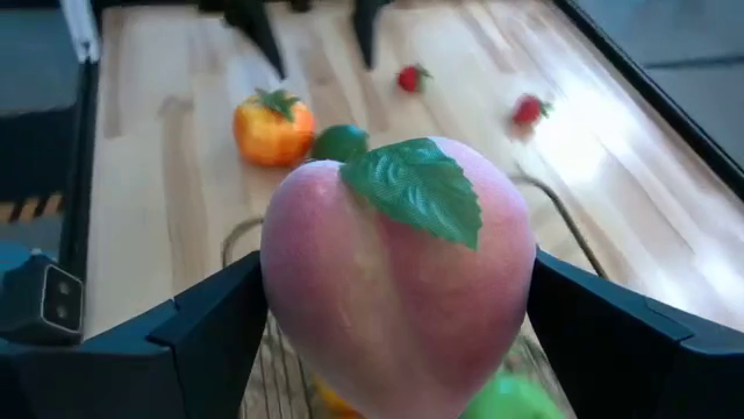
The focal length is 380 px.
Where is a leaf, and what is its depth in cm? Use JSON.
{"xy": [420, 185], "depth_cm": 8.4}
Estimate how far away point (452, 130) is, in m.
0.464
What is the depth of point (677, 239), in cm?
42.2
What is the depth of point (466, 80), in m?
0.520
